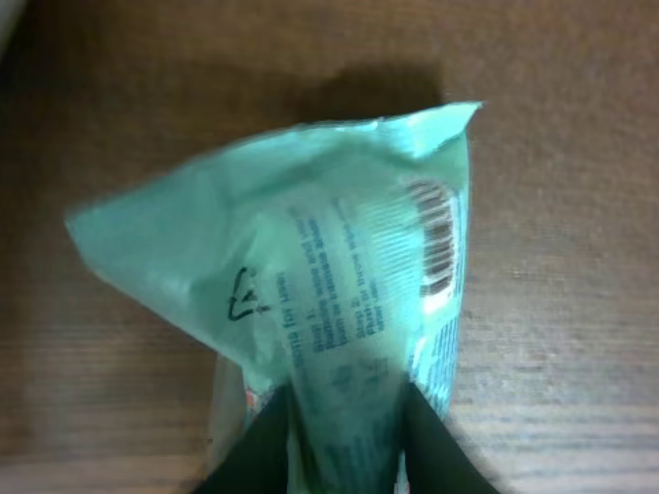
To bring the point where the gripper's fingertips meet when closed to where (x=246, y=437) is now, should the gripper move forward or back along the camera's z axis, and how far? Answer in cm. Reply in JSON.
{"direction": "back", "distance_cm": 2.5}

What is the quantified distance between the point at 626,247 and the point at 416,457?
3.89 inches

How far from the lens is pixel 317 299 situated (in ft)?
0.257

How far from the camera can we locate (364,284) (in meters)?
0.078

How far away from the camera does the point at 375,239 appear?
0.079 m

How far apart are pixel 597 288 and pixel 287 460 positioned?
10.1cm

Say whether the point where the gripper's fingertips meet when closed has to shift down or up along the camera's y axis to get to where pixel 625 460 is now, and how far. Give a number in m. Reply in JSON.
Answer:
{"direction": "down", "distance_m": 0.038}

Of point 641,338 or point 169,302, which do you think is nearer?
point 169,302

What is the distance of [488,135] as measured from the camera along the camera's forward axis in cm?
11.0

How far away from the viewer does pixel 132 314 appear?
0.108 meters

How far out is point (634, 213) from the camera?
12.3 centimetres

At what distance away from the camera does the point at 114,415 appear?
4.48 inches

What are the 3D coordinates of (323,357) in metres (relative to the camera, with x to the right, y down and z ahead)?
(-0.001, 0.019, 0.079)

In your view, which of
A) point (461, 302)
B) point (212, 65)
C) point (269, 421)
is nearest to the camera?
point (269, 421)

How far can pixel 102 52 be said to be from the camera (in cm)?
9.2

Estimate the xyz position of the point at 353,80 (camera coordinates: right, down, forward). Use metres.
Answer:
(0.006, -0.038, 0.101)

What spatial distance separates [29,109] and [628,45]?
14.0cm

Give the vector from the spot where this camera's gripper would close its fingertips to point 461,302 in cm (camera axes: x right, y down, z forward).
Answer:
(3.4, -1.9, 2.7)

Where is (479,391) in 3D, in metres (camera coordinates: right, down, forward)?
(0.045, 0.043, 0.130)

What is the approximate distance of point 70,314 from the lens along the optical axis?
0.345 feet

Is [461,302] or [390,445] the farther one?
[461,302]

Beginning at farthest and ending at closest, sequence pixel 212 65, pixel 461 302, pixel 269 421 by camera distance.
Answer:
pixel 461 302 → pixel 212 65 → pixel 269 421

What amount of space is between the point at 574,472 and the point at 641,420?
2.8 centimetres

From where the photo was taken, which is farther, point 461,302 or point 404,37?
point 461,302

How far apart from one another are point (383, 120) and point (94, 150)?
63 millimetres

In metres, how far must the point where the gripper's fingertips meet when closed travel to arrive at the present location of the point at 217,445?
0.045

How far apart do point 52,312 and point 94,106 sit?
4.8 centimetres
